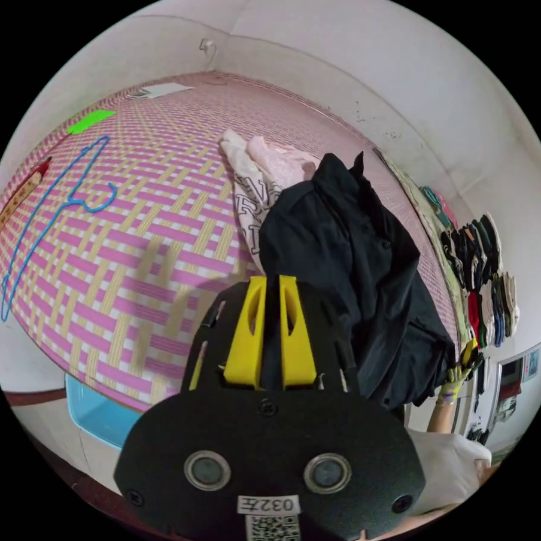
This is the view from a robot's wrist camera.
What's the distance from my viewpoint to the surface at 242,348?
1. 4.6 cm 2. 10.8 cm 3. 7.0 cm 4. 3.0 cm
3
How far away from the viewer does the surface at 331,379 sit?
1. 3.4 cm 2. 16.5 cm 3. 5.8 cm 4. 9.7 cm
3
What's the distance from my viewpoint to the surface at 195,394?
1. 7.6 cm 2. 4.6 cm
2
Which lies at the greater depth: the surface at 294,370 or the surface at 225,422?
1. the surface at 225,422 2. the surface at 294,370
2
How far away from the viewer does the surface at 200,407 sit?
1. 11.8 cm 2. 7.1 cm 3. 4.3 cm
3
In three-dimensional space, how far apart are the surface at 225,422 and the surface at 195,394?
1.5 cm
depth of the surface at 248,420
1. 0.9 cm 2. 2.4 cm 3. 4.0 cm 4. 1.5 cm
3
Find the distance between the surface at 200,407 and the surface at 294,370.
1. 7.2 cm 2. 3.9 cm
2
